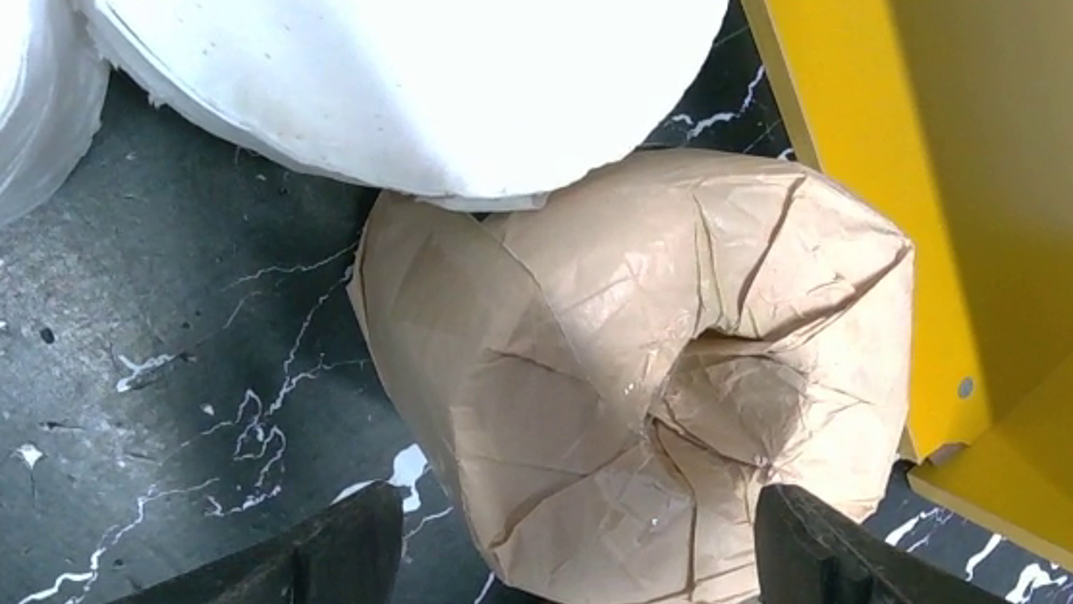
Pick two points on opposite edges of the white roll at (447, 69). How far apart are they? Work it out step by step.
Actual size ≈ 9.1 cm
Endpoints: (126, 69), (697, 69)
Size in pixels = 697 - 126 = 571 px
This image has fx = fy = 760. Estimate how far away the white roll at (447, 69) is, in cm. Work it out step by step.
Distance from the camera = focal length · actual size / size in pixels = 760 · 9.1 / 571 = 12.1 cm
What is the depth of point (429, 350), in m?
0.131
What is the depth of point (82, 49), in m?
0.125
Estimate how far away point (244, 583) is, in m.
0.089
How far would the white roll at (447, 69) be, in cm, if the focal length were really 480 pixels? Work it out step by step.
Distance from the camera = focal length · actual size / size in pixels = 480 · 9.1 / 571 = 7.6 cm
